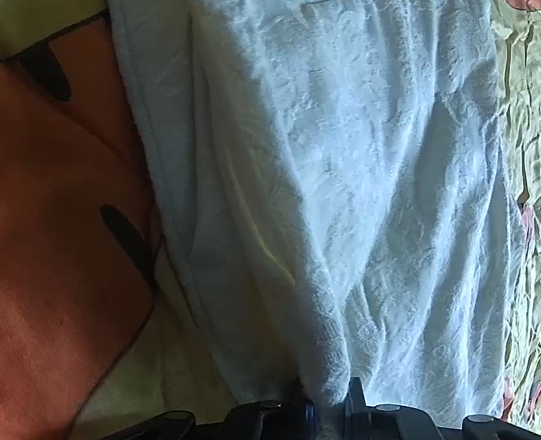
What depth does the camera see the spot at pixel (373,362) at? 6.1 in from the camera.
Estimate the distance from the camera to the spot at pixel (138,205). Looks like 4.1 in.
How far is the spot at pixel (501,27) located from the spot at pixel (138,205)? About 12.3 in, straight-line.
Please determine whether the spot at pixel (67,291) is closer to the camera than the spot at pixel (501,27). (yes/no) yes
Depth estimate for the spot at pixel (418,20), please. It's 6.2 in away.
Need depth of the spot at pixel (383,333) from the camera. Depth: 6.4 in.
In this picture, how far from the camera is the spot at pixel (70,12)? About 3.3 in from the camera.
